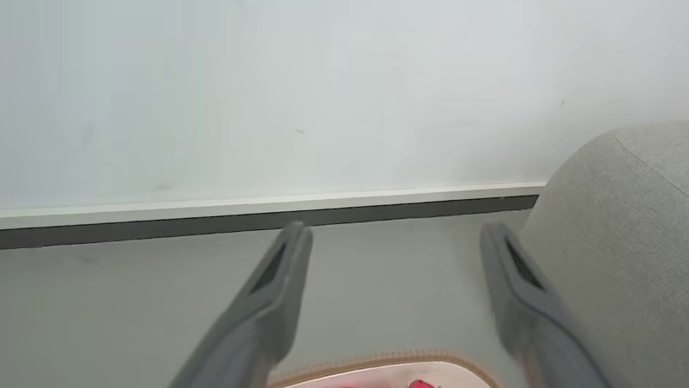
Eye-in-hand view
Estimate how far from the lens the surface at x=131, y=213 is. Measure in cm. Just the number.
67.0
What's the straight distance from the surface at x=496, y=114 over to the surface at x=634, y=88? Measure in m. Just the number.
0.298
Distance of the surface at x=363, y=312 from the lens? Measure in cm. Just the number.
64.5
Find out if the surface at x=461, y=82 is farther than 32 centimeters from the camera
Yep
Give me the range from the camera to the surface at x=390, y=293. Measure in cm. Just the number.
67.9
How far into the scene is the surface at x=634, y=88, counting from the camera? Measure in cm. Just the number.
75.4
